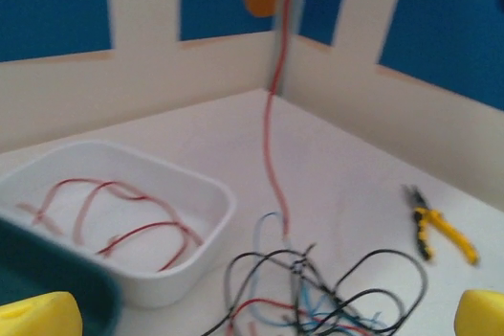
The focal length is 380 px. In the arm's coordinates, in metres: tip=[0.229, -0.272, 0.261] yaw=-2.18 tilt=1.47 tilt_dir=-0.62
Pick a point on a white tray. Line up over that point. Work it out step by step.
White tray: pixel (179, 280)
Going straight down, the gripper lands: below the image
Error right in the image ≈ -0.054 m
Error up in the image ≈ 0.182 m
Image right, in the arm's axes = (cos(yaw), sin(yaw)) = (cos(-2.18), sin(-2.18)) = (-0.572, -0.820)
Image up, in the arm's axes = (-sin(yaw), cos(yaw)) = (0.820, -0.572)
Move = error right × image right + error up × image up = -0.054 × (-0.572, -0.820) + 0.182 × (0.820, -0.572) = (0.180, -0.060) m
Target = tip + move = (0.229, -0.272) + (0.180, -0.060) = (0.409, -0.332) m
Distance to move = √(0.180² + (-0.060)²) = 0.190 m
Lined up already (within 0.02 m)? 0.190 ≥ 0.02, so no
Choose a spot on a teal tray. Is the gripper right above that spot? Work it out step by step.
Teal tray: pixel (11, 258)
Going straight down, the gripper lands: below the image
Error right in the image ≈ -0.224 m
Error up in the image ≈ 0.205 m
Image right, in the arm's axes = (cos(yaw), sin(yaw)) = (cos(-2.18), sin(-2.18)) = (-0.572, -0.820)
Image up, in the arm's axes = (-sin(yaw), cos(yaw)) = (0.820, -0.572)
Move = error right × image right + error up × image up = -0.224 × (-0.572, -0.820) + 0.205 × (0.820, -0.572) = (0.296, 0.066) m
Target = tip + move = (0.229, -0.272) + (0.296, 0.066) = (0.525, -0.206) m
Distance to move = √(0.296² + 0.066²) = 0.303 m
Lined up (within 0.02 m)? 0.303 ≥ 0.02, so no
